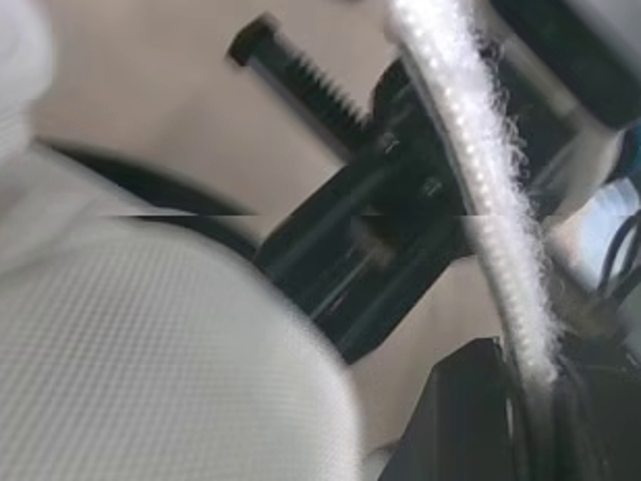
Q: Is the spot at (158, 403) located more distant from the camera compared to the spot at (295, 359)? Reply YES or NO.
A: NO
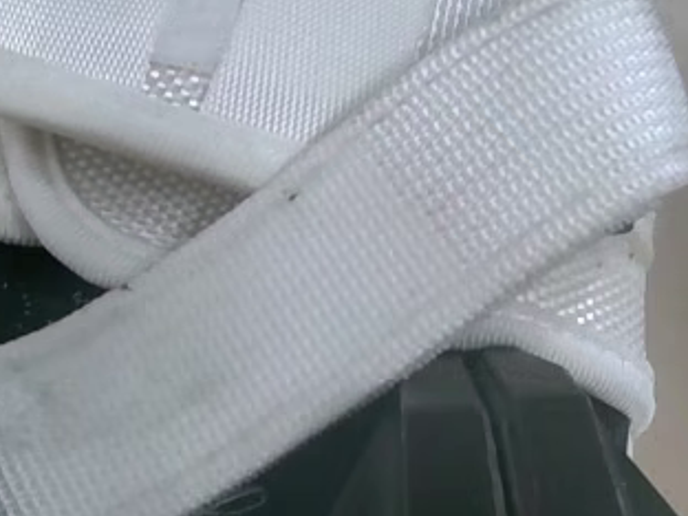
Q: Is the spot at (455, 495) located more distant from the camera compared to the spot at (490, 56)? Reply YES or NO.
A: NO
